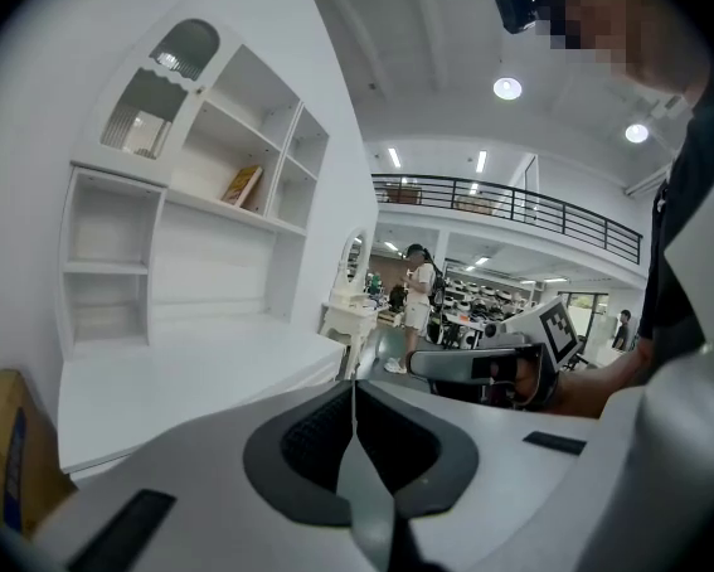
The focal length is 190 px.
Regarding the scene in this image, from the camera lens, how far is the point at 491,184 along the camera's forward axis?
369.1 cm

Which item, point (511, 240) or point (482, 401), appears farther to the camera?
point (511, 240)

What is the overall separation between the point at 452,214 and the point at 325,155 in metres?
3.739

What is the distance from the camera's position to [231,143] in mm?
634

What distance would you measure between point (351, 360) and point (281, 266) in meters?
1.166

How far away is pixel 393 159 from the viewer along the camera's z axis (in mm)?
4773

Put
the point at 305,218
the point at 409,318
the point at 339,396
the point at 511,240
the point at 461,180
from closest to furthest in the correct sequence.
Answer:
the point at 339,396, the point at 305,218, the point at 409,318, the point at 511,240, the point at 461,180

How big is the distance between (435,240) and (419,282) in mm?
3014

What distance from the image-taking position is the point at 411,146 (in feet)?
14.542

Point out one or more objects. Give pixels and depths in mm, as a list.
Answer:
- railed mezzanine (504, 195): 3571 mm

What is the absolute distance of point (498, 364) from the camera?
0.499ft

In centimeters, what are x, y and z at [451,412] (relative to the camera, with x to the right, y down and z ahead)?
(3.7, 4.9, 6.2)

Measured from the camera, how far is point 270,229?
3.327 ft

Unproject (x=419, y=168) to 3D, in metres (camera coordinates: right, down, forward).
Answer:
(1.759, -3.269, 4.684)

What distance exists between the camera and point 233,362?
1.747ft

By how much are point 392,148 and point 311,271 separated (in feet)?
16.448

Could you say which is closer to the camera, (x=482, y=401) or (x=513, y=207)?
(x=482, y=401)

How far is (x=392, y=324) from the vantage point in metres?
2.060
